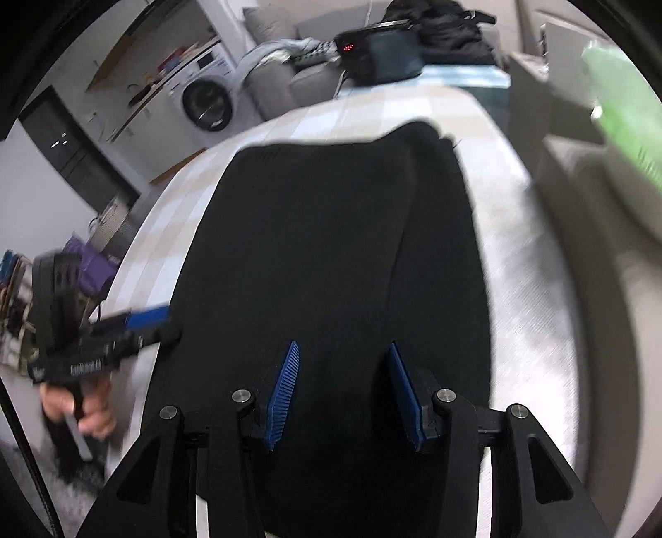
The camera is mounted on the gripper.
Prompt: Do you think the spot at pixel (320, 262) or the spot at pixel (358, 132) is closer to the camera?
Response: the spot at pixel (320, 262)

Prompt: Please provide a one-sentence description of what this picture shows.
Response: A piece of black fabric lies on a table covered with a checked cloth in a domestic room, with a gripper's blue-padded jaws in the foreground, a second hand-held gripper at the left, and a sofa and a front-loading washing machine in the background.

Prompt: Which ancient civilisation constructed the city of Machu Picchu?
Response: Machu Picchu was constructed by the Inca civilisation.

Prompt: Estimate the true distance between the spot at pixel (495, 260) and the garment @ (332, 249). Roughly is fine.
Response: 0.12 metres

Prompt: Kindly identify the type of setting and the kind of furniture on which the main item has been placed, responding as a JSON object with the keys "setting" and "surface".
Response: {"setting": "indoor living space", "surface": "table"}

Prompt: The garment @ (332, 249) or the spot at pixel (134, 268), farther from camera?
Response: the spot at pixel (134, 268)

